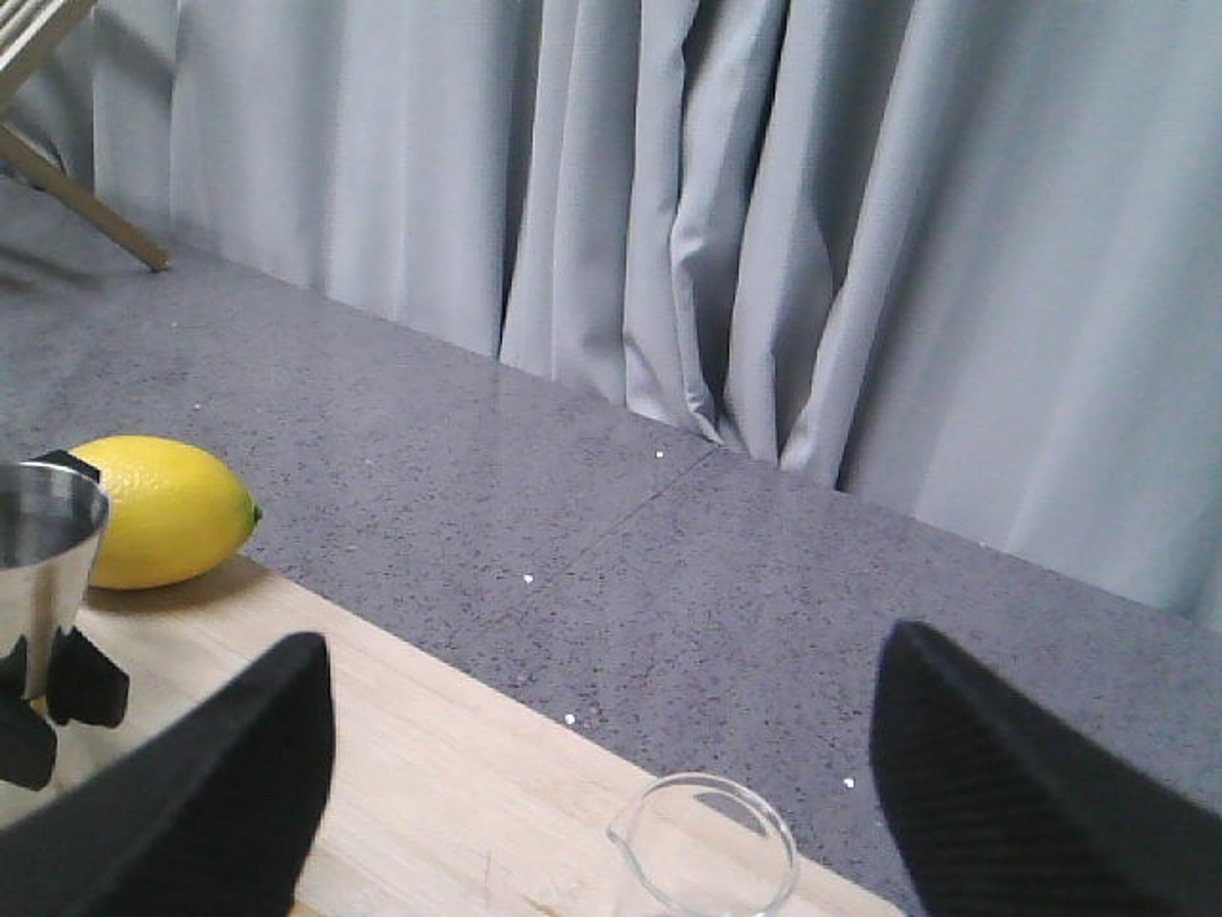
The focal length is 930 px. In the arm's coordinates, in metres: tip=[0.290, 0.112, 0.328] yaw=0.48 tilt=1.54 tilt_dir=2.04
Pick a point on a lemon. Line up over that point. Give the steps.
Lemon: at (163, 507)
Where the gripper would land: below the picture
Offset right in the picture ~ -0.168 m
Offset up in the picture ~ 0.247 m
Picture right, in the arm's axes = (cos(yaw), sin(yaw)) = (cos(0.48), sin(0.48)) = (0.887, 0.462)
Picture up, in the arm's axes = (-sin(yaw), cos(yaw)) = (-0.462, 0.887)
Move = offset right * picture right + offset up * picture up = -0.168 * (0.887, 0.462) + 0.247 * (-0.462, 0.887) = (-0.263, 0.141) m
Goal = tip + move = (0.290, 0.112) + (-0.263, 0.141) = (0.027, 0.253) m
Length of the move = sqrt((-0.263)**2 + 0.141**2) = 0.298 m
Already lined up (within 0.02 m)? 0.298 >= 0.02, so no
